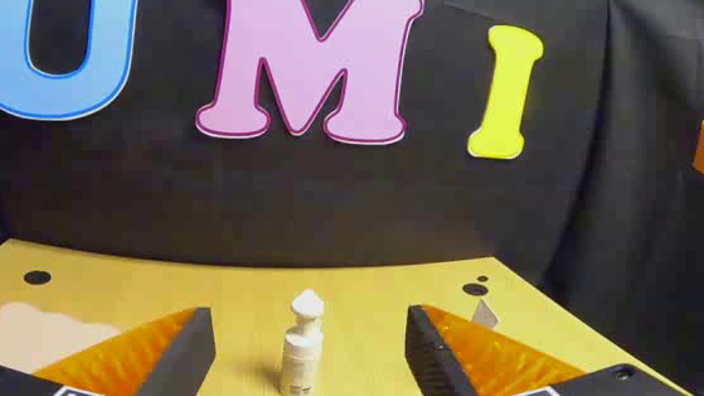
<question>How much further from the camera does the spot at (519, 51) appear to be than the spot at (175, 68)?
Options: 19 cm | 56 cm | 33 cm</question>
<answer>19 cm</answer>
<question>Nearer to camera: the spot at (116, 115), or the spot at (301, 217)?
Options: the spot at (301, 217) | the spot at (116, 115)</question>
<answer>the spot at (116, 115)</answer>
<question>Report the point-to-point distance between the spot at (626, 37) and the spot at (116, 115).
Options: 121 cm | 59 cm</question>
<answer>121 cm</answer>
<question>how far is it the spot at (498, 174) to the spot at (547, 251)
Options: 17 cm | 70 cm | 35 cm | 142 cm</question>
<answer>35 cm</answer>
